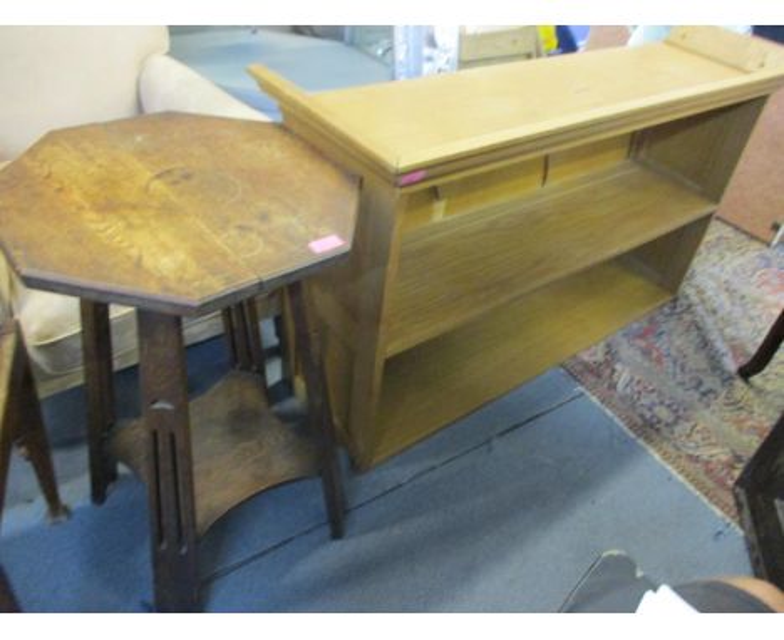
distance from the table leg seen at <168, 463> to the bookcase lower shelf seen at <506, 350>?
(A) 3.7ft
(B) 32.4ft
(C) 15.8ft
(D) 7.7ft
A
From this vantage point, how far off is the table leg seen at <168, 463>?
(A) 5.5ft
(B) 3.8ft
A
Can the hand, opened 0.5ft, get around the table leg seen at <168, 463>?
(A) No
(B) Yes
B
